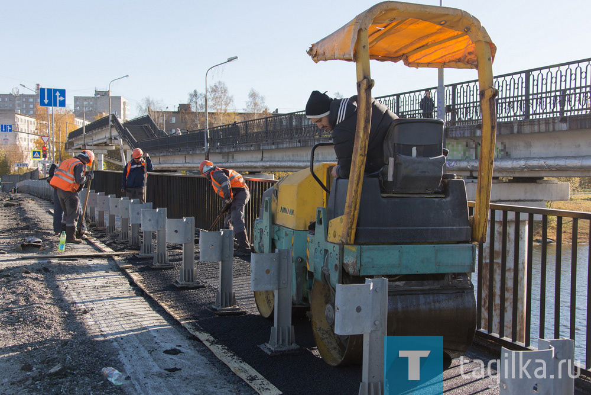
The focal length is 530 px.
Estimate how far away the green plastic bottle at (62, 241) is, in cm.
962.5
